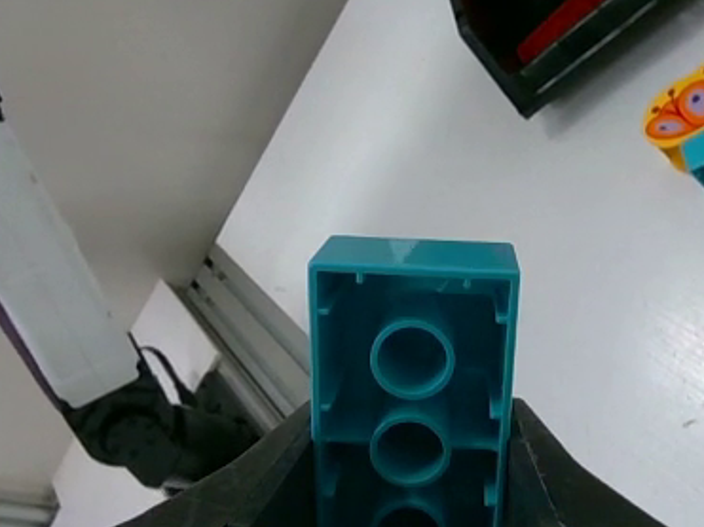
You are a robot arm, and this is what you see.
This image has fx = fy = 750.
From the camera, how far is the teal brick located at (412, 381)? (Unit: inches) Approximately 4.6 in
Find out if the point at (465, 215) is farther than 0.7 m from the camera No
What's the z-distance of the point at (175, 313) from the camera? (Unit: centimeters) Approximately 79.7 cm
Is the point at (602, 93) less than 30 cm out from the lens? No
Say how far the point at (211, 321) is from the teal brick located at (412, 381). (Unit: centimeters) Approximately 66.7 cm
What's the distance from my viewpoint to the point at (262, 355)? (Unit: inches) Approximately 26.3 in
